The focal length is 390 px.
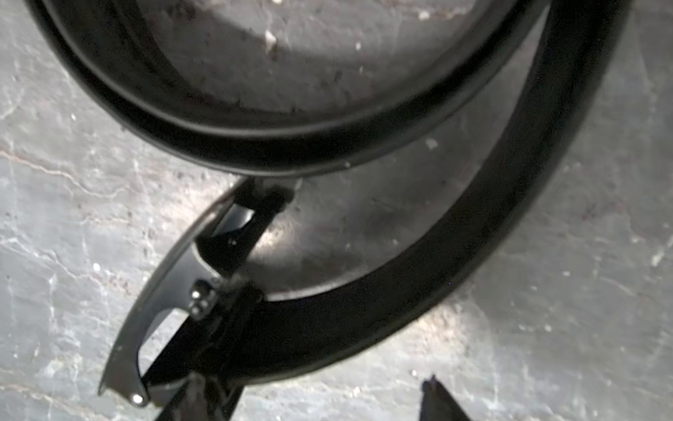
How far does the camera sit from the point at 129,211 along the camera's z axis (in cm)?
13.2

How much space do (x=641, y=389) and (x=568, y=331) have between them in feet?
0.09

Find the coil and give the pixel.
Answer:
(263, 138)

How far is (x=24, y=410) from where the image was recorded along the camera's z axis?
166 mm

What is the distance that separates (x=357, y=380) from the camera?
0.460 feet

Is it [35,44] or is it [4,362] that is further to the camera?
[4,362]

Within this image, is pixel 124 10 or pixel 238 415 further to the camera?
pixel 238 415

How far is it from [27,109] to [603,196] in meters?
0.18

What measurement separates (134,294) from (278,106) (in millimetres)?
83

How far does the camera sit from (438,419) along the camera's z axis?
0.291 ft

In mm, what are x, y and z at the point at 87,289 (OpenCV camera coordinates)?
(-92, 26, 144)

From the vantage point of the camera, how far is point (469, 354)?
13.2cm

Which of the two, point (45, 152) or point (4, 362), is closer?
point (45, 152)

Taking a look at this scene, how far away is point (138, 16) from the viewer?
11.2 cm

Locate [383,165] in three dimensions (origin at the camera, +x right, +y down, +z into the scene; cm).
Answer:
(1.4, -1.3, 11.7)

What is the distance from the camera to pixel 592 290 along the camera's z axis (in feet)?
0.40

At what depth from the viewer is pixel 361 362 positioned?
138 mm

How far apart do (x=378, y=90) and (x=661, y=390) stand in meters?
0.12
